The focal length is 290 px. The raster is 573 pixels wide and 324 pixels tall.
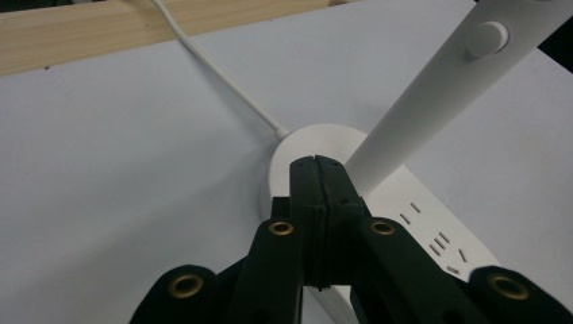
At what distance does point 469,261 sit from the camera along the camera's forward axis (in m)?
0.18

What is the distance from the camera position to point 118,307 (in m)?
0.14

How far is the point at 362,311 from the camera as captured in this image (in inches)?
2.72

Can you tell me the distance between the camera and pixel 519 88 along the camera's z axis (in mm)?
357

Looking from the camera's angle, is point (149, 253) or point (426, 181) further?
point (426, 181)

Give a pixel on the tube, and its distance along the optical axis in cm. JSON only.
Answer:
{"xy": [433, 95], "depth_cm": 10.6}

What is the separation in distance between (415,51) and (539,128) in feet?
0.53

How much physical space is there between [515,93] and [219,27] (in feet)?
1.14

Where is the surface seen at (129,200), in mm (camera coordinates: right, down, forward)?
(-93, 23, 172)

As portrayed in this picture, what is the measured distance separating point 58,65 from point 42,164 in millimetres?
82

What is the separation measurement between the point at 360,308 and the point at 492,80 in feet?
0.27

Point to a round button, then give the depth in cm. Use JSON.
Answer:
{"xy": [488, 39], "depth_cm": 8.4}

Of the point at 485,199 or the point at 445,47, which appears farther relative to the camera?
the point at 485,199

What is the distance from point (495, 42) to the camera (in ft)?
0.27

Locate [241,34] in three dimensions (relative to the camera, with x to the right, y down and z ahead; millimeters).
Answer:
(-42, -120, 273)

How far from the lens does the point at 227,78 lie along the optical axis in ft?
0.75

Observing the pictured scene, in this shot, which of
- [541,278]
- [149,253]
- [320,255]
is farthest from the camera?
[541,278]

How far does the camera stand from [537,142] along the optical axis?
309 mm

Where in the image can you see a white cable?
[223,73]

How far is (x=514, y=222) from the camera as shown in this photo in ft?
0.80
